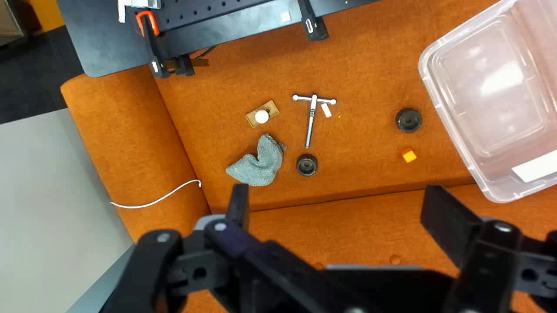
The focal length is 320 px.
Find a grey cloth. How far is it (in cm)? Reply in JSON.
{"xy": [259, 162], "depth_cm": 89.1}
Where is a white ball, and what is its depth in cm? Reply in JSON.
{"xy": [262, 116], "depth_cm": 85.1}
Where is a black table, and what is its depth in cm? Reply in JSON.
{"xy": [243, 34], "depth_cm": 52.7}
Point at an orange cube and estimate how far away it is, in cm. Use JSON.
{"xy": [409, 155], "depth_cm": 83.6}
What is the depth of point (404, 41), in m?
0.760
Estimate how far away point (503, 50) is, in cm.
73.7
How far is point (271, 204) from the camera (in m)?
0.987
